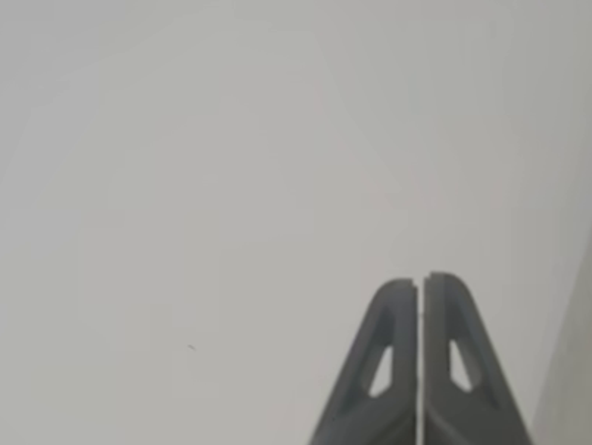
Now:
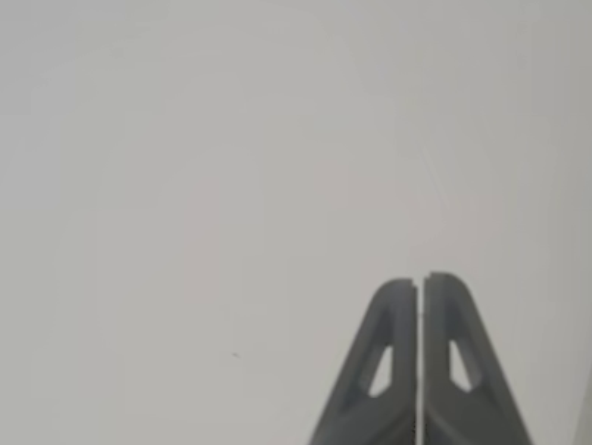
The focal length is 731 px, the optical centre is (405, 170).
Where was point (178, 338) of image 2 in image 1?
[136, 328]
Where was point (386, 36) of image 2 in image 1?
[363, 37]
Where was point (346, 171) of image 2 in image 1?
[316, 170]
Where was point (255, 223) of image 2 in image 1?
[221, 216]
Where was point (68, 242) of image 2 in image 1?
[29, 226]
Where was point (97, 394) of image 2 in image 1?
[50, 381]
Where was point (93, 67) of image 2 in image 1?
[65, 50]
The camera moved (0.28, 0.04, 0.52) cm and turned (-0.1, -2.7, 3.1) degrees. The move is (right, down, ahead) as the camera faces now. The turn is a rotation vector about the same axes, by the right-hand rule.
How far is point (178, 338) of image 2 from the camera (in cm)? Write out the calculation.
Same point in image 1: (136, 328)
Lens distortion: small
Corrected for the turn = (136, 328) rotated by (0.1, 2.7, -3.1) degrees = (183, 337)
Disparity in x = 183 - 178 = 5 px, too small to triangulate
Depth: about 66.0 cm
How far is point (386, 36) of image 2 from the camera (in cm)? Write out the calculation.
Same point in image 1: (363, 37)
Lens distortion: small
Corrected for the turn = (363, 37) rotated by (0.1, 2.7, -3.1) degrees = (390, 37)
Disparity in x = 390 - 386 = 4 px, too small to triangulate
Depth: about 54.6 cm
